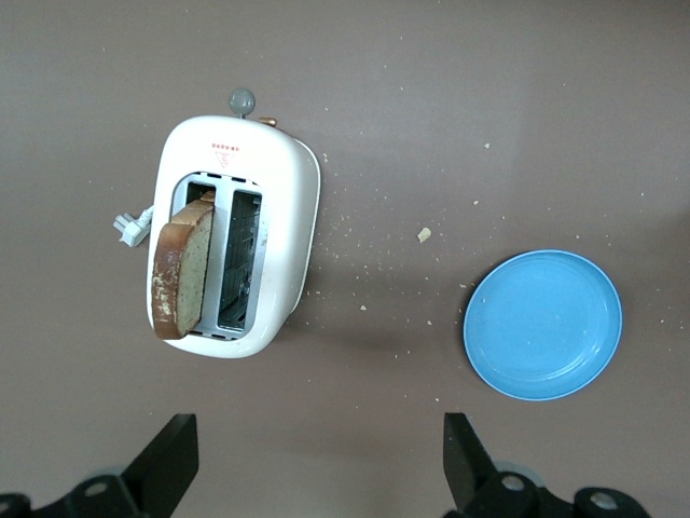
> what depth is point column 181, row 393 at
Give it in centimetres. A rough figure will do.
About 57 centimetres
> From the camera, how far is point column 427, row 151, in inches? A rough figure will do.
About 20 inches
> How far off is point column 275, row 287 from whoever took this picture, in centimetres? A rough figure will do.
About 38 centimetres
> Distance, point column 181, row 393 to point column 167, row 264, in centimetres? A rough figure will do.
About 34 centimetres
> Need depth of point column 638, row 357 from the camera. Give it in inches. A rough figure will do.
About 22 inches
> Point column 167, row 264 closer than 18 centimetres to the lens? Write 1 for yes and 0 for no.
0
